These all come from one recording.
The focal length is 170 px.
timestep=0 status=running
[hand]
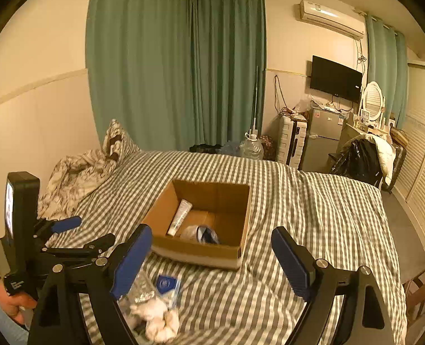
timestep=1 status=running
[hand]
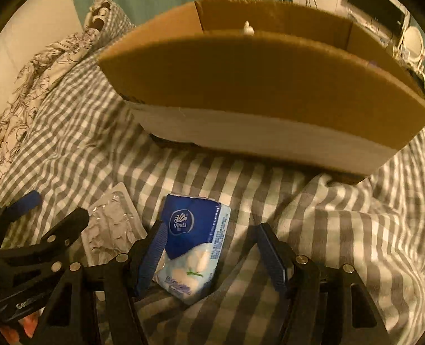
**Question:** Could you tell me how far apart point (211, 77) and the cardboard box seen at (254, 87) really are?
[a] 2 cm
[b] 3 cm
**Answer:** [a] 2 cm

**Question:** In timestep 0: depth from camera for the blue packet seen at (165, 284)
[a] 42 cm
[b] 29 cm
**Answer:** [b] 29 cm

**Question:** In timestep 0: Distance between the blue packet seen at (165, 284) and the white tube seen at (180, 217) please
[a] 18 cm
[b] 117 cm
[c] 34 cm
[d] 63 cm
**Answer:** [a] 18 cm

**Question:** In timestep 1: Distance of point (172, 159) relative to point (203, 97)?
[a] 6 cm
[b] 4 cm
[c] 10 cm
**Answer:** [a] 6 cm

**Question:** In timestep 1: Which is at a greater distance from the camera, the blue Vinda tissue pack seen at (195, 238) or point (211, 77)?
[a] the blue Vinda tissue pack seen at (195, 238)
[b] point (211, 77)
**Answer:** [a] the blue Vinda tissue pack seen at (195, 238)

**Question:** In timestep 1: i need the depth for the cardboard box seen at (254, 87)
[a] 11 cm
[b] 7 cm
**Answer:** [b] 7 cm

